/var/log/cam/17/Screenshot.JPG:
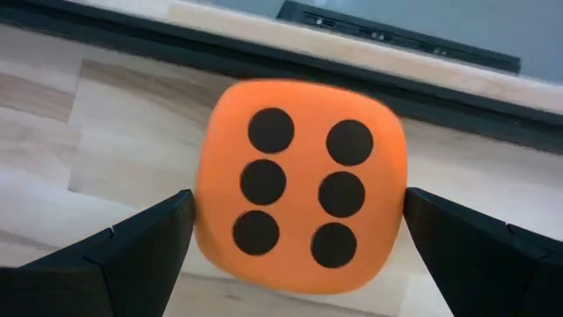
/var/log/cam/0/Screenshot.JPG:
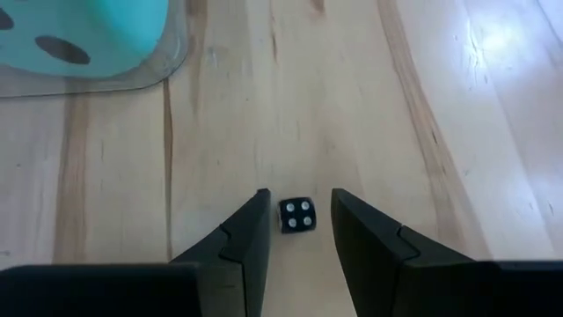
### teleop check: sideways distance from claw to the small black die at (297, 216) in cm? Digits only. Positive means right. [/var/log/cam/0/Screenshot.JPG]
-0.3

